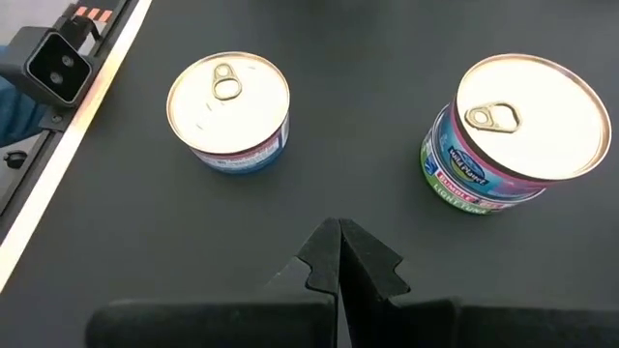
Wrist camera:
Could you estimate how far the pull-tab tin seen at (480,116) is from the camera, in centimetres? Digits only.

18.2

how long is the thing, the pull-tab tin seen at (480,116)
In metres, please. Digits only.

0.034

